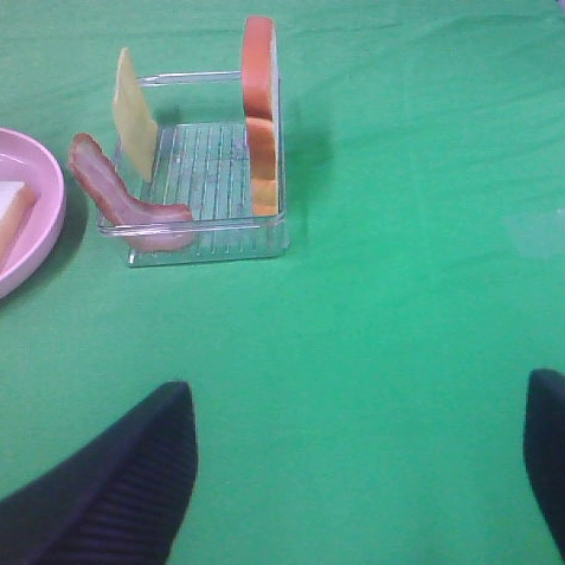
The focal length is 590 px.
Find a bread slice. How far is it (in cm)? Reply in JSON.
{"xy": [259, 71], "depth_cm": 40.5}
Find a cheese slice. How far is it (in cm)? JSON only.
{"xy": [135, 124], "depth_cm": 50.5}
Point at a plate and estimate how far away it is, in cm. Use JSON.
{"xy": [6, 154], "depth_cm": 51.5}
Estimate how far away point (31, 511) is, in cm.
7.4
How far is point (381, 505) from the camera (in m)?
0.344
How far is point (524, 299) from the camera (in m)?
0.439
